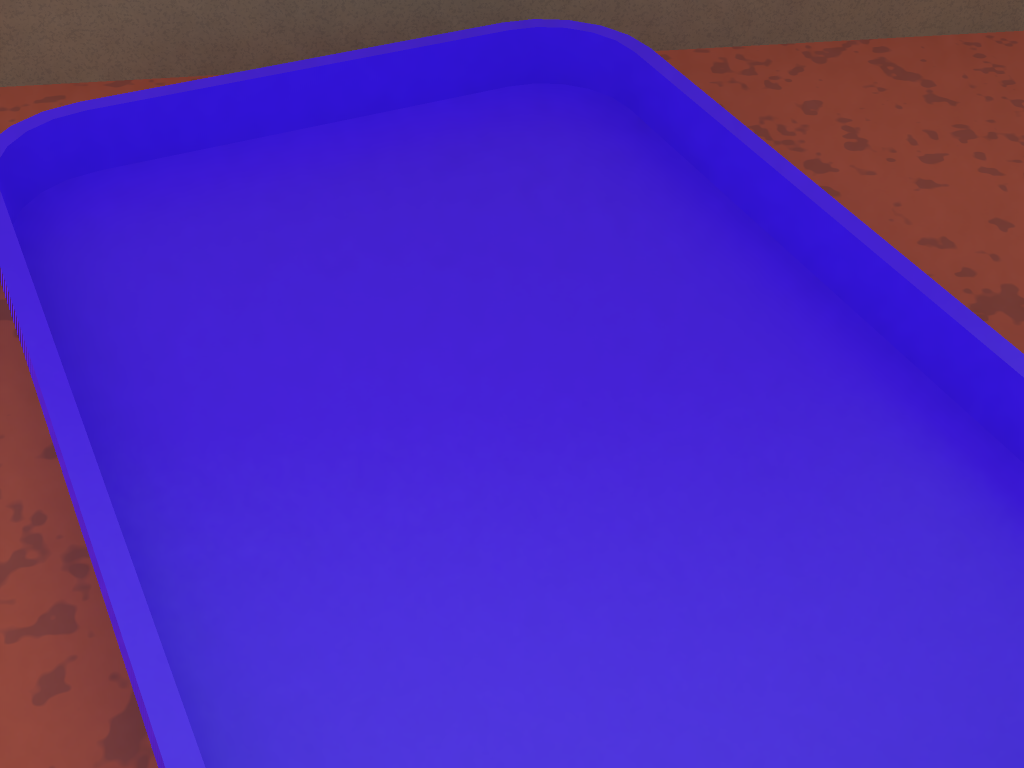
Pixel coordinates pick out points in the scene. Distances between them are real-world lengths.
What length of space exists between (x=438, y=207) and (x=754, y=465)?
94 millimetres

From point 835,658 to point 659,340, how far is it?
0.245ft

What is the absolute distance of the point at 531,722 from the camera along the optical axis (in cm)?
18.2

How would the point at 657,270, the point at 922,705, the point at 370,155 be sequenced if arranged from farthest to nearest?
the point at 370,155, the point at 657,270, the point at 922,705

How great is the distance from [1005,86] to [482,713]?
0.227 meters

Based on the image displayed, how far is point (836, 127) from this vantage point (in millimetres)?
315

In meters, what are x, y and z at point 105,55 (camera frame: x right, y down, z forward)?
(-0.096, -0.078, 0.322)

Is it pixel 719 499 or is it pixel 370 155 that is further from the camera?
pixel 370 155

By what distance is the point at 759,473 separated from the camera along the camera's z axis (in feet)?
0.722

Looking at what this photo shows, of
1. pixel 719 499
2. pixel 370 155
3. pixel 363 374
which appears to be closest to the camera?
pixel 719 499

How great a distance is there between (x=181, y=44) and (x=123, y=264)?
3.31 inches

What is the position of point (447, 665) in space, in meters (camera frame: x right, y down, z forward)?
(-0.009, 0.039, 0.189)

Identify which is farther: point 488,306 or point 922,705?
point 488,306

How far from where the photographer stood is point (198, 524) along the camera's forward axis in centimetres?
20.9

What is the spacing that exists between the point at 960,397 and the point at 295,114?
155mm

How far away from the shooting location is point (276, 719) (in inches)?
7.14

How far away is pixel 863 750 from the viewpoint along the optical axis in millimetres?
179

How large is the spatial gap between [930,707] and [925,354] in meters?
0.075

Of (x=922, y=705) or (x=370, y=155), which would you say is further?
(x=370, y=155)

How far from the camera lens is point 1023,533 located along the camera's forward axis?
8.30 inches

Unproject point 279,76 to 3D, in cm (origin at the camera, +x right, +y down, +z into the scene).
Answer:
(-5.0, -6.6, 29.4)

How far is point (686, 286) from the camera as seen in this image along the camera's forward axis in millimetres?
260

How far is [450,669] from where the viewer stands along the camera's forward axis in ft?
0.618
